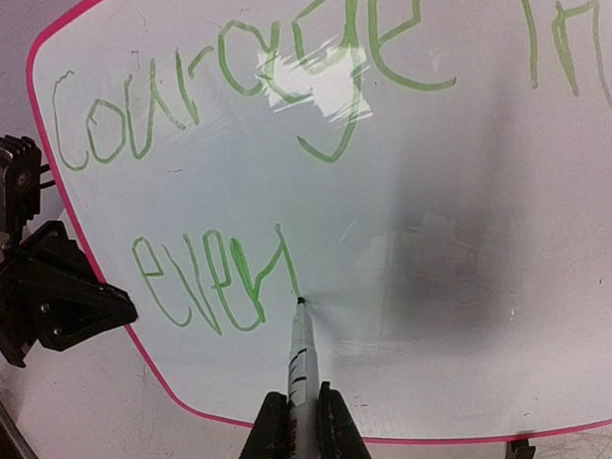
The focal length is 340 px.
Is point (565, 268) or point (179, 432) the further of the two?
point (179, 432)

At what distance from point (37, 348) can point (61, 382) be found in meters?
0.091

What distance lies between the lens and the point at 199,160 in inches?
5.12

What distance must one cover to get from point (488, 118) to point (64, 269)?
240mm

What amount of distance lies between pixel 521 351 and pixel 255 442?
0.449 ft

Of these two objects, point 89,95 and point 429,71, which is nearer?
point 429,71

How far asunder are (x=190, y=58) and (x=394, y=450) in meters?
0.267

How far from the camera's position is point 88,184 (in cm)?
15.2

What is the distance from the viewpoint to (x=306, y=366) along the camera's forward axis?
10.3 cm

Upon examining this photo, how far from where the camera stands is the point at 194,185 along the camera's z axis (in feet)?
0.447

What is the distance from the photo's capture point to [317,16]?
0.309 feet

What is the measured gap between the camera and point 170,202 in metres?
0.144

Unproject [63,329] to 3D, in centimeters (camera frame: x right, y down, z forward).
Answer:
(-16.5, 6.7, 18.6)

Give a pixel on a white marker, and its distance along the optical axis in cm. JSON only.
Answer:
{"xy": [302, 357], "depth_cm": 10.8}

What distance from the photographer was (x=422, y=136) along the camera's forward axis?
0.105 meters

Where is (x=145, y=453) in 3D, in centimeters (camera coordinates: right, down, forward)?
(-15.2, 21.2, 25.2)

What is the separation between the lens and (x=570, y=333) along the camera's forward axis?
0.406ft

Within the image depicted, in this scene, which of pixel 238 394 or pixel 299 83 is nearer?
pixel 299 83
